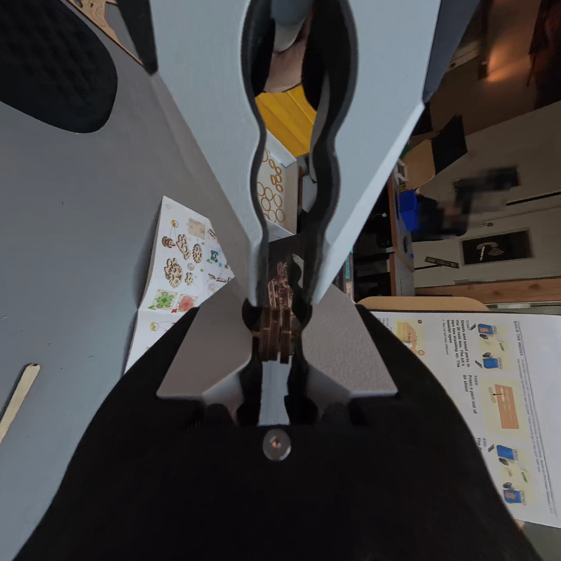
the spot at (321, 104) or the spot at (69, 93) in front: The spot at (321, 104).
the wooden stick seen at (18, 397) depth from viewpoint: 19 cm.
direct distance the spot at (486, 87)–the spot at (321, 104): 752 cm.
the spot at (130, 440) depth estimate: 5 cm.
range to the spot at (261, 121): 6 cm.
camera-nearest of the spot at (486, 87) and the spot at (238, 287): The spot at (238, 287).
